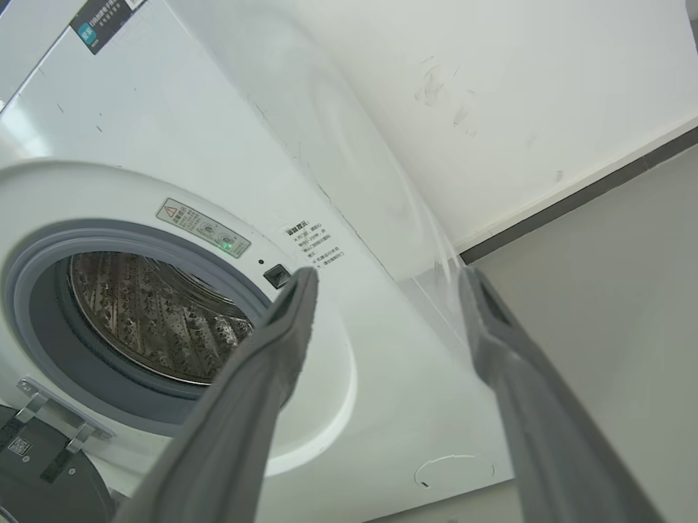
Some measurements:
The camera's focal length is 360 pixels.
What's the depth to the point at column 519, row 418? about 7.0 cm
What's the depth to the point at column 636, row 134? about 77.0 cm
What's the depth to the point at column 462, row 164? about 86.8 cm
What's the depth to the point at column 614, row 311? about 61.5 cm
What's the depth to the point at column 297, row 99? about 36.0 cm
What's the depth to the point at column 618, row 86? about 72.8 cm
